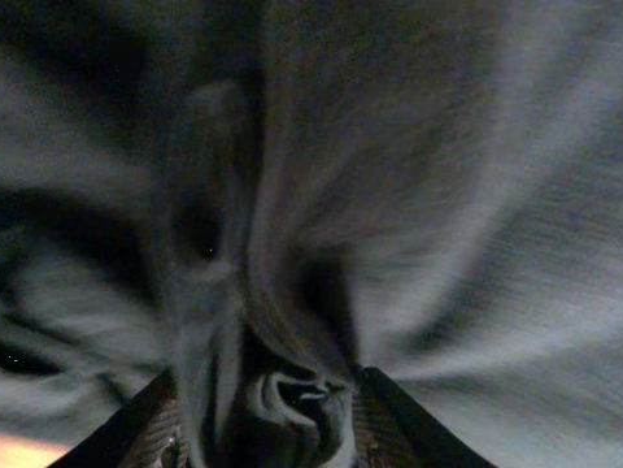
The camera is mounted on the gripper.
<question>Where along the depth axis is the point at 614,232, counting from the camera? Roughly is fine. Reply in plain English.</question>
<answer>Somewhere near 9 cm.</answer>
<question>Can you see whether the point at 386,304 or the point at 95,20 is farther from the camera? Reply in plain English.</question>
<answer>I think the point at 386,304.</answer>
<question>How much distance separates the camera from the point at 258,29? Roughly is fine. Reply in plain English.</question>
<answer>8 cm or so.</answer>
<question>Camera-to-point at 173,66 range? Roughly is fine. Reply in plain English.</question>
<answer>Roughly 8 cm.</answer>
